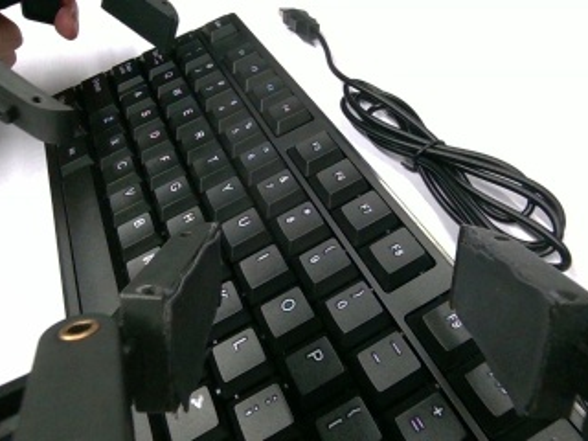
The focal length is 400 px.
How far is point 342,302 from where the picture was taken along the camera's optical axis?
125mm

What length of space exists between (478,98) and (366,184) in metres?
0.089

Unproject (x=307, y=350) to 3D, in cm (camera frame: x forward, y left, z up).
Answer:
(11.9, -0.4, -3.9)

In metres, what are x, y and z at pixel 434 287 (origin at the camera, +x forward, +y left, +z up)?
(0.125, -0.044, -0.021)

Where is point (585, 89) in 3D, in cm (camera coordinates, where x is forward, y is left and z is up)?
(18.4, -13.6, 6.2)

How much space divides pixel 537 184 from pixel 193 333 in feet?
0.445

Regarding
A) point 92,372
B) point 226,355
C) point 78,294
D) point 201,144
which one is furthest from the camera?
point 201,144

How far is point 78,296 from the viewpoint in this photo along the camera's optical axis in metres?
0.152

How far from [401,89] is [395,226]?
0.101m

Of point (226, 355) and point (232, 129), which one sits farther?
point (232, 129)

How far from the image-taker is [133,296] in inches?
2.51

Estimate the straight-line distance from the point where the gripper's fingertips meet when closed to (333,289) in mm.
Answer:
25

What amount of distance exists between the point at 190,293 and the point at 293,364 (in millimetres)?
58

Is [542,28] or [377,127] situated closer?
[377,127]

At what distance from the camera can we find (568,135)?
17.1 cm

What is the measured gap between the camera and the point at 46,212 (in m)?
0.199

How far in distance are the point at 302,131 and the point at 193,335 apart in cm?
12.0

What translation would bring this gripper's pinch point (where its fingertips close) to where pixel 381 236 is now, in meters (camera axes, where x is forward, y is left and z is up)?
(0.027, -0.021, 0.001)

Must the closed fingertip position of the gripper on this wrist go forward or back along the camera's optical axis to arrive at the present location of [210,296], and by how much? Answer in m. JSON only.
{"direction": "back", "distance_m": 0.029}

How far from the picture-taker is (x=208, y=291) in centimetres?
8.2

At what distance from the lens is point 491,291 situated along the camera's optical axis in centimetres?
7.8

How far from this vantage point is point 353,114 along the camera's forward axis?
19.7cm

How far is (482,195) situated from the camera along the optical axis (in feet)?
0.505

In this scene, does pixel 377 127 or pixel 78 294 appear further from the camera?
pixel 377 127

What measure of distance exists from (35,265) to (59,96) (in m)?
0.105

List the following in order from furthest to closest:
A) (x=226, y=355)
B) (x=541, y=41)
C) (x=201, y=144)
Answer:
(x=541, y=41), (x=201, y=144), (x=226, y=355)

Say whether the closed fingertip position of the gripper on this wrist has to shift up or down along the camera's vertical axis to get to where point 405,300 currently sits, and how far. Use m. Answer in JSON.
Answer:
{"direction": "down", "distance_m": 0.018}
